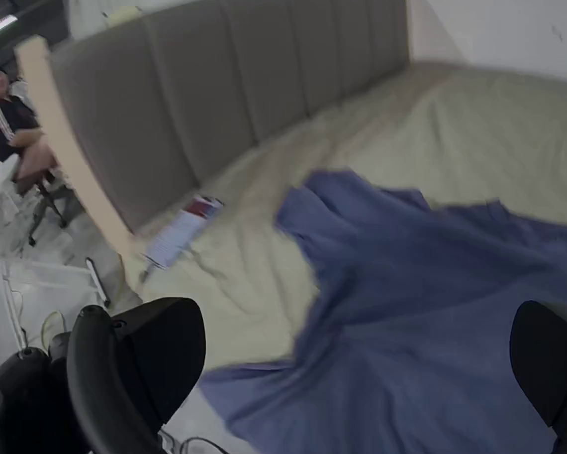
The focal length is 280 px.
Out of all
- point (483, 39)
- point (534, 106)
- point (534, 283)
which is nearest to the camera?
point (534, 283)

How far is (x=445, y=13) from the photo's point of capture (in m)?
0.710

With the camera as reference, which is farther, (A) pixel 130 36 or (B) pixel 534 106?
(B) pixel 534 106

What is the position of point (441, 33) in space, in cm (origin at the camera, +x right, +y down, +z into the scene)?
(57.7, -73.6, 77.7)

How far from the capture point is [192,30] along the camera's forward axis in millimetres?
396

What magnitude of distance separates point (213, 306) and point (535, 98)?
2.770ft

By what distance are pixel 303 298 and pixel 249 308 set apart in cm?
6.5

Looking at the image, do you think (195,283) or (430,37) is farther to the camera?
(430,37)

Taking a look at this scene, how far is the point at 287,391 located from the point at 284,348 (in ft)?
0.154

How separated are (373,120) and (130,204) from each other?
1.724 feet

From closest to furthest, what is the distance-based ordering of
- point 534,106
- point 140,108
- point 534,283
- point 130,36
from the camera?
point 534,283, point 130,36, point 140,108, point 534,106

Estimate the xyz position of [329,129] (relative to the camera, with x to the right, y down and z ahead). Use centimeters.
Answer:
(9.7, -21.2, 58.9)

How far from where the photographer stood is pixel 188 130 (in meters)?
0.481

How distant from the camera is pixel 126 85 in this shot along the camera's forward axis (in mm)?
374

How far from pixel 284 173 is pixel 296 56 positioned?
0.956 ft

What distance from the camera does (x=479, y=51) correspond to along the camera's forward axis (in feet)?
2.351

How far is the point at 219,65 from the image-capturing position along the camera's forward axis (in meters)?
0.461

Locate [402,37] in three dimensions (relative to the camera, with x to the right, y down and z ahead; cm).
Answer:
(40.7, -69.0, 80.0)

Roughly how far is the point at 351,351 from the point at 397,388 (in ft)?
0.186

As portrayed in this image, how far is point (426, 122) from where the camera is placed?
0.510 m

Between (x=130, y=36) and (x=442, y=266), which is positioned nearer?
(x=442, y=266)

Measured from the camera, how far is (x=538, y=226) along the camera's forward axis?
26.2cm

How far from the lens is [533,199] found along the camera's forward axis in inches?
11.41
